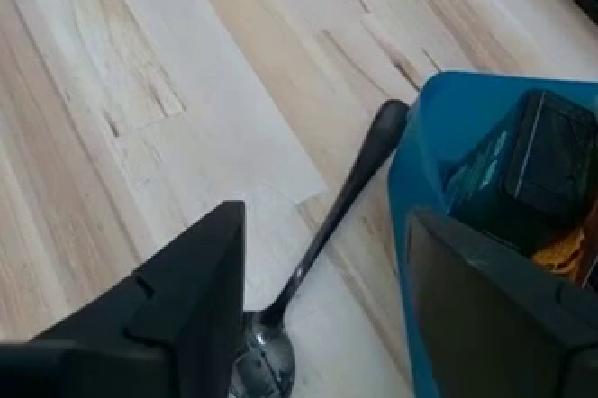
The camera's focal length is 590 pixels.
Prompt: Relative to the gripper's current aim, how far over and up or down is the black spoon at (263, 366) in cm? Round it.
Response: Move 1 cm left and 11 cm down.

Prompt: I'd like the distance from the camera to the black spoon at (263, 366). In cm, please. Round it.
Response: 23 cm or so.

